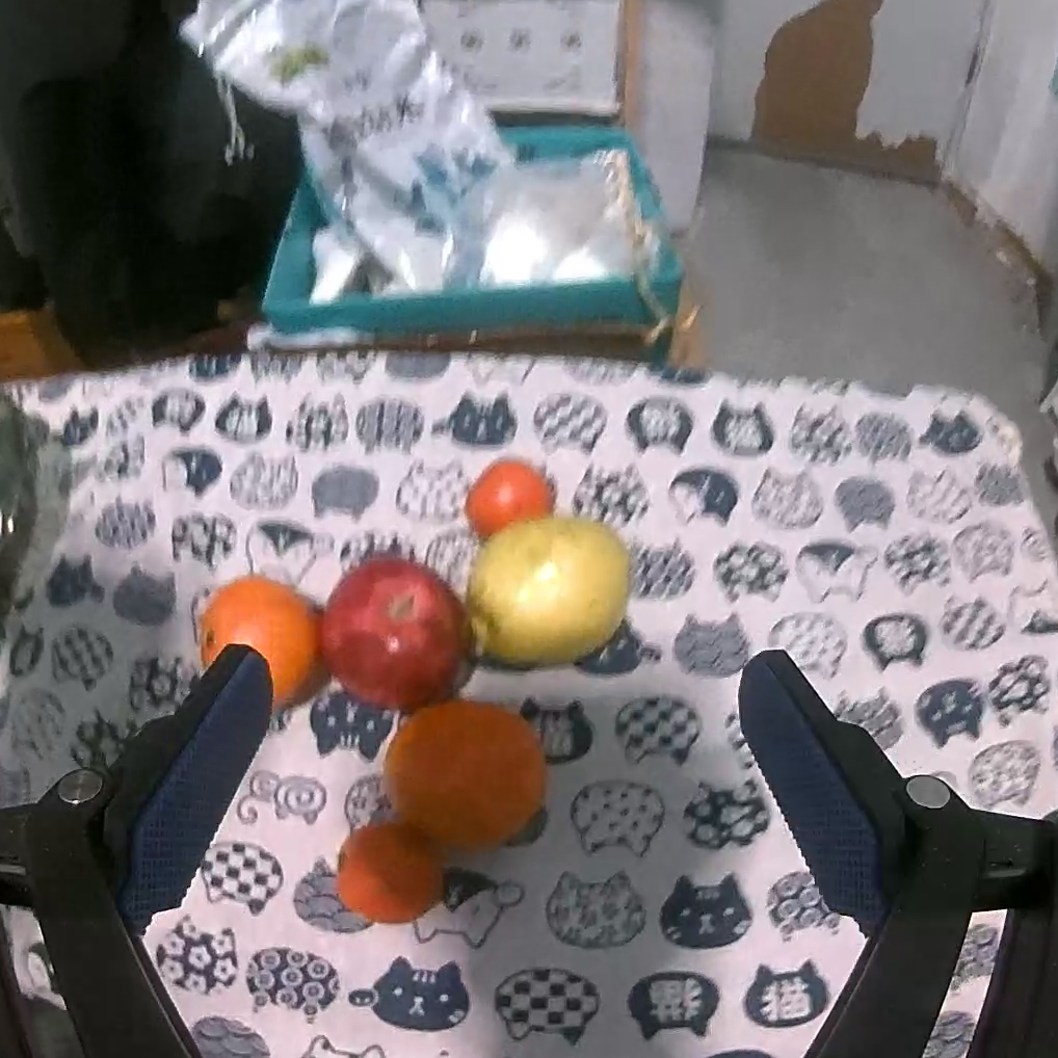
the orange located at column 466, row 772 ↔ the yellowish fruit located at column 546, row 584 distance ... 86 mm.
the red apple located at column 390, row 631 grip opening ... 65 mm.
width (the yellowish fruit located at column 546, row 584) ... 71 mm.
